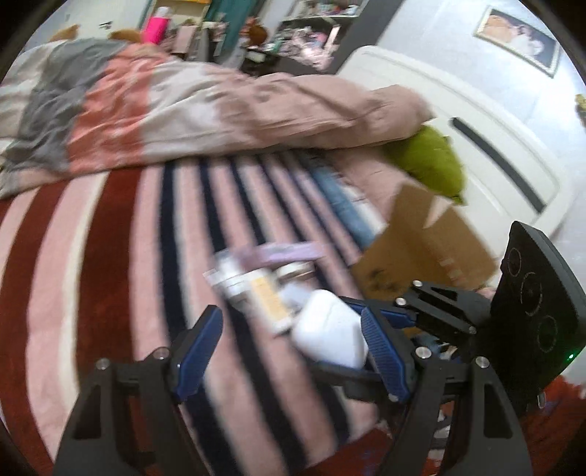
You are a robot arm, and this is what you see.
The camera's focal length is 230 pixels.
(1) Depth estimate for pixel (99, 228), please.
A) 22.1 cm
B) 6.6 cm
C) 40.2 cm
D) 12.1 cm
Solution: A
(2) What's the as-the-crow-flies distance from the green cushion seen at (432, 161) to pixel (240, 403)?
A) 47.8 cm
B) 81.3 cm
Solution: B
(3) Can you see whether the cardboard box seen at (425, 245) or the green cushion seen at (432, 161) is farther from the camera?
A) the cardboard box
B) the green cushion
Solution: B
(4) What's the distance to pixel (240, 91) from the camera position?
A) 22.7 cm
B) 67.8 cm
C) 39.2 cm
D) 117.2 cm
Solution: C
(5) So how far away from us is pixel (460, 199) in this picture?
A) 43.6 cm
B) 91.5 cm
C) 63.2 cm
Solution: C
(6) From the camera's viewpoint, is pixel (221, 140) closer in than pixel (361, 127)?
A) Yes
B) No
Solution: A
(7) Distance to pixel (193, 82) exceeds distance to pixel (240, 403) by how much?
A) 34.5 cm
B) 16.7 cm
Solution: B
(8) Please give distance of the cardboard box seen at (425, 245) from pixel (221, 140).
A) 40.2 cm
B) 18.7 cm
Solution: A
